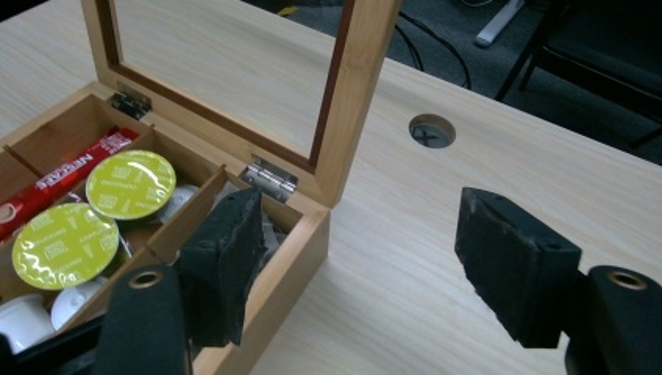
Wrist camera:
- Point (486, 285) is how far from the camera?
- 81 millimetres
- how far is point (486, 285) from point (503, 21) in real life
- 1846 millimetres
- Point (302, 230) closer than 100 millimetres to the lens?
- No
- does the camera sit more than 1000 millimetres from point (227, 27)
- No
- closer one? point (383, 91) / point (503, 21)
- Point (383, 91)
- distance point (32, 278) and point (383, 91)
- 346 millimetres
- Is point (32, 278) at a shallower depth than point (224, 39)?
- Yes
